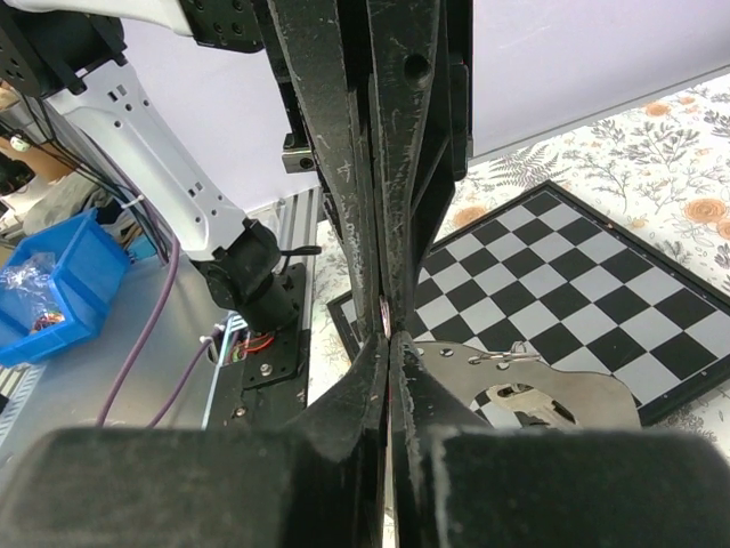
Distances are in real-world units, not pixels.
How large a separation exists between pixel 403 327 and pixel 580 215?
1.494ft

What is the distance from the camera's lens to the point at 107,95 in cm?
43.3

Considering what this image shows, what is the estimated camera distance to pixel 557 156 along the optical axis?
2.177ft

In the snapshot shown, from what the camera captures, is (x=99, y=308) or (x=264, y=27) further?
(x=99, y=308)

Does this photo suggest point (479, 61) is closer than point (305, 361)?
No

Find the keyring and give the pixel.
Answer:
[511, 356]

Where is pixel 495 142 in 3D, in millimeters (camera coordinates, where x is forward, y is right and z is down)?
(821, 220, -222)

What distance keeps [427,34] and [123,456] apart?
0.462 feet

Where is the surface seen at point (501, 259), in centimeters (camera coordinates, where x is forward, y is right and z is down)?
(53.7, 15.1, -1.6)

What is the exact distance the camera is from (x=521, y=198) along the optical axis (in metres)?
0.60

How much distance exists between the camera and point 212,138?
0.81m

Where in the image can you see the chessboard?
(634, 309)

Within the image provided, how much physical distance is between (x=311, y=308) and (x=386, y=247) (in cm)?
49.8

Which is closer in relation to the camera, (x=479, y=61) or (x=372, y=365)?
(x=372, y=365)

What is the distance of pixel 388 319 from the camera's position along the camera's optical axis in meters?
0.15

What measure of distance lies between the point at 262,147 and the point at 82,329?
15.49 inches

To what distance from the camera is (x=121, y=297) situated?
0.85m

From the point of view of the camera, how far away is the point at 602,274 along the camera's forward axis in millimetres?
467

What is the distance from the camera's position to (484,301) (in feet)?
1.65
